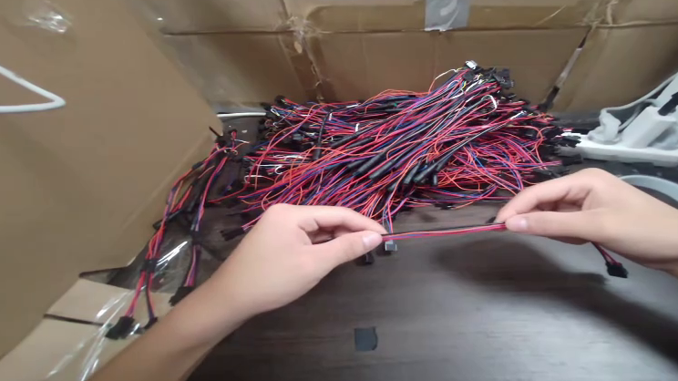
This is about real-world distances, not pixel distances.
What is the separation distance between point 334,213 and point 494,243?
184mm

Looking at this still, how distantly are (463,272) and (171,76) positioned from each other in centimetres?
46.2

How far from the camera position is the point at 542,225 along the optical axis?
171mm

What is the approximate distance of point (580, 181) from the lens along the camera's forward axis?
0.549 ft

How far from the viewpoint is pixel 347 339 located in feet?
0.76

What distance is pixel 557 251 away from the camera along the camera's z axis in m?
0.25

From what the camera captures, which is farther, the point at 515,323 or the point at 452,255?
the point at 452,255

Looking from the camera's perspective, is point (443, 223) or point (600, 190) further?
point (443, 223)

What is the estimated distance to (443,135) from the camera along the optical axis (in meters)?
0.29

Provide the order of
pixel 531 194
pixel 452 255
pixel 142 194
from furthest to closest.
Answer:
pixel 142 194, pixel 452 255, pixel 531 194

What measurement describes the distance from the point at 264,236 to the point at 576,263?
10.84 inches

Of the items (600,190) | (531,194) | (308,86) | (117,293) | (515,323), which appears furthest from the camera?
(308,86)

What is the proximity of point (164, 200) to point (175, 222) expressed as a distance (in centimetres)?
3.9

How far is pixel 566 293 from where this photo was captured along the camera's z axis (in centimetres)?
22.3

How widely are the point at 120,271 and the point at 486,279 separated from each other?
0.35 m

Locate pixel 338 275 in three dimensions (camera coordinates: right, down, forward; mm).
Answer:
(3, 107, 278)

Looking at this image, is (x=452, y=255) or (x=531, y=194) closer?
(x=531, y=194)

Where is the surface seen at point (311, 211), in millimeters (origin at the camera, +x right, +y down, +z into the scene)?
(-16, 17, 190)

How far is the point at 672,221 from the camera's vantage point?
13.3 centimetres

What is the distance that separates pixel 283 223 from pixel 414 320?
0.16 meters

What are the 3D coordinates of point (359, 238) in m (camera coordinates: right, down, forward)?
(0.016, 0.043, 0.198)

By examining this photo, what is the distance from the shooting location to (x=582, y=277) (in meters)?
0.23

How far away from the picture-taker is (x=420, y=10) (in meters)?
0.31
